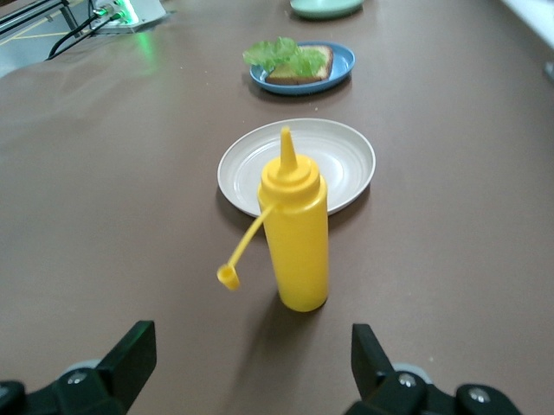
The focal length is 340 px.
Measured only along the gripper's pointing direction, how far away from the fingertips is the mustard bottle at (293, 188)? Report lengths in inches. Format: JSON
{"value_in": 1.8}

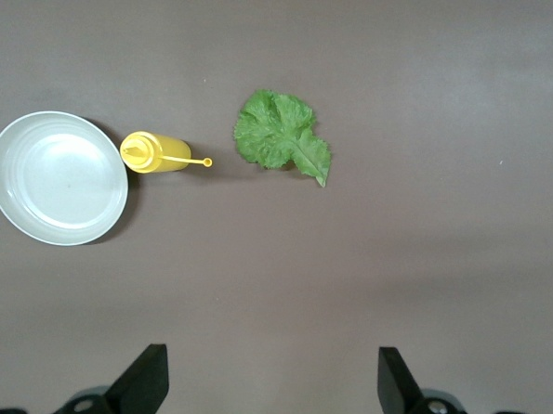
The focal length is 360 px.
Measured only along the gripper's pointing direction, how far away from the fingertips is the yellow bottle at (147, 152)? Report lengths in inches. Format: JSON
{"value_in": 10.1}

